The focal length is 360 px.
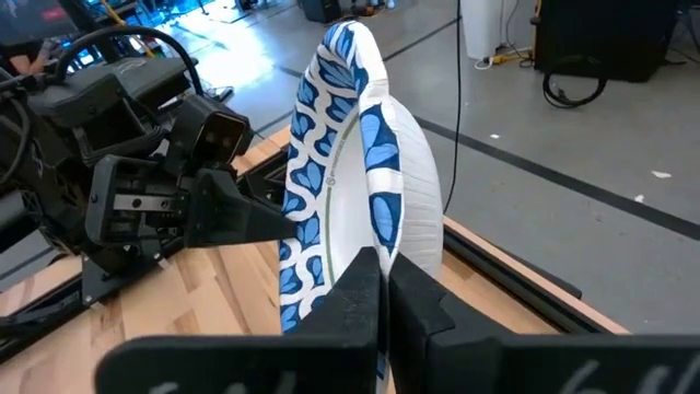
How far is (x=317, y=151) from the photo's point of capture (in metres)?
0.205

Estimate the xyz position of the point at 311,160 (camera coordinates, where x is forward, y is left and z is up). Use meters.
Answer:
(0.209, 0.021, 0.023)

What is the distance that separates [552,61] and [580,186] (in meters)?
1.039

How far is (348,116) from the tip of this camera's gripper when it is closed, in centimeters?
10.1

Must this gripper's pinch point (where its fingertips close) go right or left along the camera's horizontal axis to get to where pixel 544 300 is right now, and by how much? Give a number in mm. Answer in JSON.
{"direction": "right", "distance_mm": 180}

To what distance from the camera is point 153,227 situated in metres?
0.250

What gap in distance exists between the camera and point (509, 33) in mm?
2725

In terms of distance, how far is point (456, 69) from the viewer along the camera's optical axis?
2.611 m

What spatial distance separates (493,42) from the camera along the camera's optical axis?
2.640m

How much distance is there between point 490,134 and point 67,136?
6.392 ft

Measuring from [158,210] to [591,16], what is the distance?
2.372 meters

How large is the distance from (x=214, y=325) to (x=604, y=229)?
4.654ft

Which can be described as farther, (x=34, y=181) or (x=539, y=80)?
(x=539, y=80)

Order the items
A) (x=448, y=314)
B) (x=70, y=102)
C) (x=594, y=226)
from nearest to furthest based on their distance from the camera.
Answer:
(x=448, y=314) → (x=70, y=102) → (x=594, y=226)

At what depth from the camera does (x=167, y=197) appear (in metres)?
0.253

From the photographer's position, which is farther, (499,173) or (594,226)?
(499,173)

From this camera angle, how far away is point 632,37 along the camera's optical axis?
5.950ft

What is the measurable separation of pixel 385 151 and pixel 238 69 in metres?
4.213

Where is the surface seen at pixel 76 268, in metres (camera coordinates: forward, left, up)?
(0.612, 0.472, -0.120)

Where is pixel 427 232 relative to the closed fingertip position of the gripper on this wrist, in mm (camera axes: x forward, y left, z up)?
(10, -16, 7)

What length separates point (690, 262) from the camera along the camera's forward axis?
3.742ft

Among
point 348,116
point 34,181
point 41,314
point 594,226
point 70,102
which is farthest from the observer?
point 594,226

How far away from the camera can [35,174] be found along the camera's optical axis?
1.374 feet

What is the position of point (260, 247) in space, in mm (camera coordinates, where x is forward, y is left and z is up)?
(526, 128, -72)

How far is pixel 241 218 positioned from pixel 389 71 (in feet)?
9.526

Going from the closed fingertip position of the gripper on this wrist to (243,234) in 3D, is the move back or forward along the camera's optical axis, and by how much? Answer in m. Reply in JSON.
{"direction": "forward", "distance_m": 0.136}

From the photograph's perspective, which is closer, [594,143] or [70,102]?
[70,102]
